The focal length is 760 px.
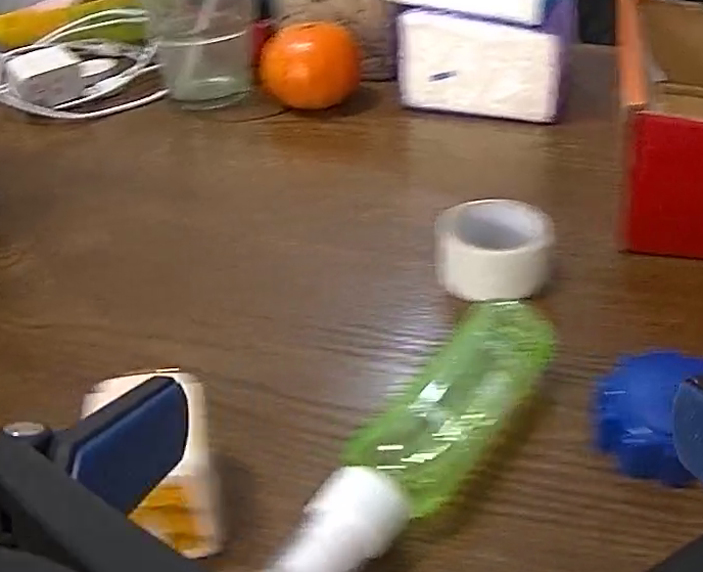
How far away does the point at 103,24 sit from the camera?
1.978 ft

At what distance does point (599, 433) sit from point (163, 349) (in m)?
0.17

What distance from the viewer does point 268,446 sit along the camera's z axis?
0.26m

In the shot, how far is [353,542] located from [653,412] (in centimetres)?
10.7

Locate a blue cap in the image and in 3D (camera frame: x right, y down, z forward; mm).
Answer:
[640, 412], at (92, 43, 234)

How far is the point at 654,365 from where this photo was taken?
0.820ft

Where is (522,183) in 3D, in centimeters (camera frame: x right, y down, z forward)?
(9.2, -5.5, 40.3)

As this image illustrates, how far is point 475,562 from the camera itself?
0.21 m

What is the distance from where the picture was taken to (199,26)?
480 mm

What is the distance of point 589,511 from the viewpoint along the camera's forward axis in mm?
225

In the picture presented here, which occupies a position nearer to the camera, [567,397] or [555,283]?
[567,397]

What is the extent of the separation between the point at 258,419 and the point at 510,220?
14.2 cm

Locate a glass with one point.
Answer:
(196, 24)

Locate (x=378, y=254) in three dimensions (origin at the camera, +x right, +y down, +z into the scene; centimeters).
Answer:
(1.2, -1.5, 35.3)

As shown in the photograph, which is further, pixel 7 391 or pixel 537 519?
pixel 7 391

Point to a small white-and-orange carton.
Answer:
[189, 469]

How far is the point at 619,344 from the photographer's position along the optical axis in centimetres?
28.9

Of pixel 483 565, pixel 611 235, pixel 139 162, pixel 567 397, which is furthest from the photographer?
pixel 139 162

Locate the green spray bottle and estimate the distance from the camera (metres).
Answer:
(448, 424), 0.224 metres

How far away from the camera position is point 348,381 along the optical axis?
0.932ft

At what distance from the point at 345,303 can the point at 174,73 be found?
0.855ft
